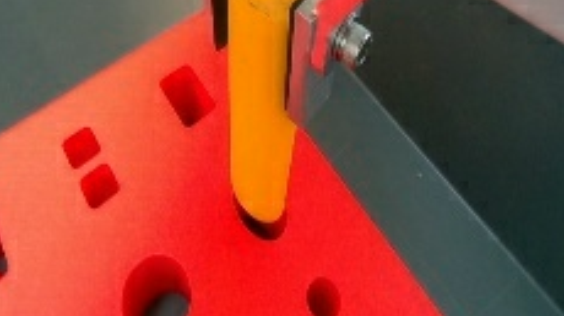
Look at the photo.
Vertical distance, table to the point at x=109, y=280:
5 cm
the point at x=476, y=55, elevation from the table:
7 cm
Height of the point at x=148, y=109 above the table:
5 cm
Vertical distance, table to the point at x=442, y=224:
0 cm
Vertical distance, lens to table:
25 cm
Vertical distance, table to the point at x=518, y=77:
7 cm
